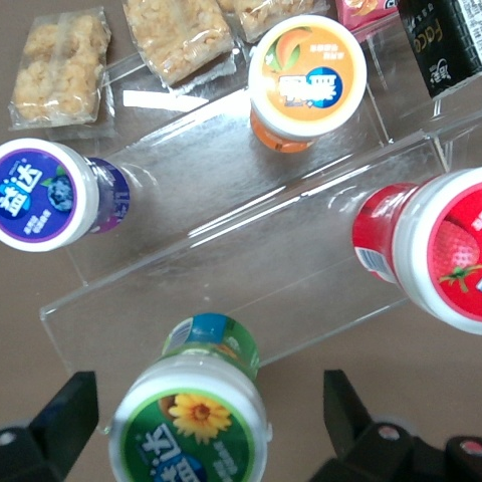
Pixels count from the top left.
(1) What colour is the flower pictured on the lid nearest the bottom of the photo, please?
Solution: Yellow-orange
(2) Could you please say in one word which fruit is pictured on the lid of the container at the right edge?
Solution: Strawberry
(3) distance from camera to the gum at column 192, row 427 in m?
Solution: About 0.128 m.
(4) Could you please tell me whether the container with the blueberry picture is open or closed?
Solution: The container with the blueberry picture is closed.
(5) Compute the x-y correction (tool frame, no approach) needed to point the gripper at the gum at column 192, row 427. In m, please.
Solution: Shift it 0.005 m left and 0.005 m down.
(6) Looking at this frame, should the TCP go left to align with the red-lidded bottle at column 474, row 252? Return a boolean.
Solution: False
